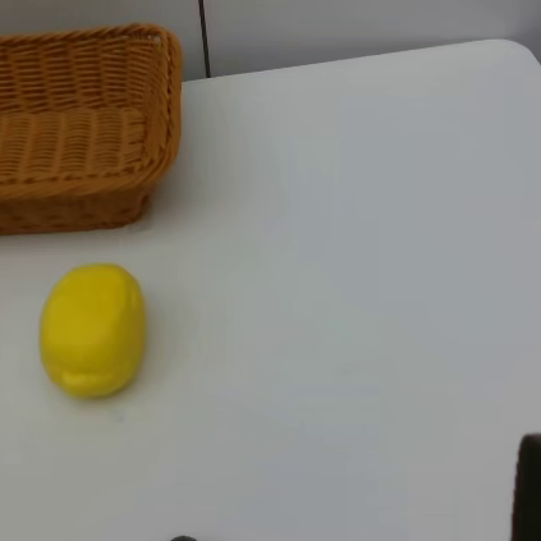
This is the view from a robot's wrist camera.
Would someone who claims the tan basket at column 21, row 133 lies left of the image centre be mistaken?
No.
Should the operator aim the camera further right or left to push the tan basket at column 21, row 133 out of the frame sooner?
Right.
